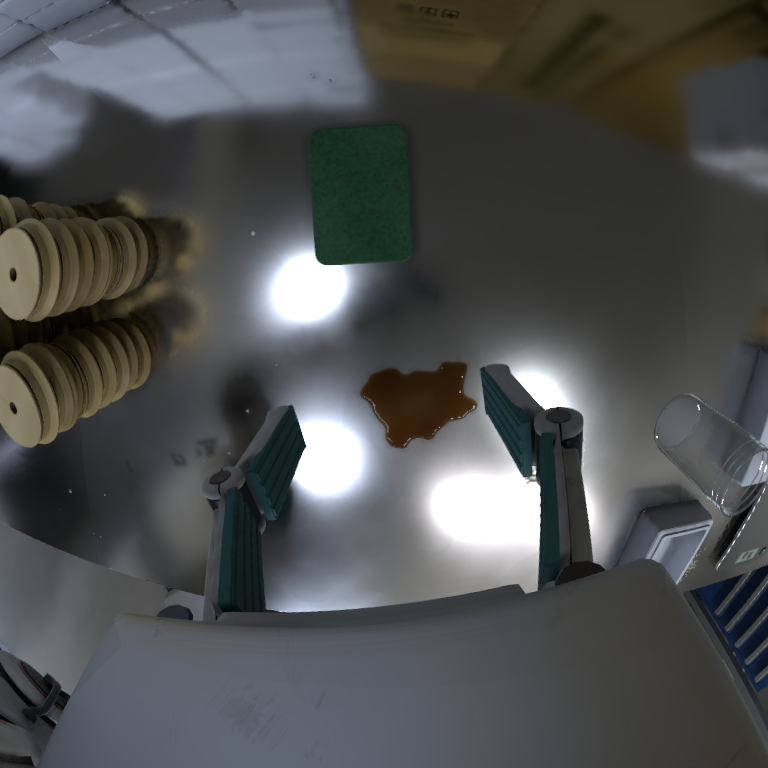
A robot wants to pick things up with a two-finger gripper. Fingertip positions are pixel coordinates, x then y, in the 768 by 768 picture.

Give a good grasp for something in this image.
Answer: [[303, 202], [424, 194]]

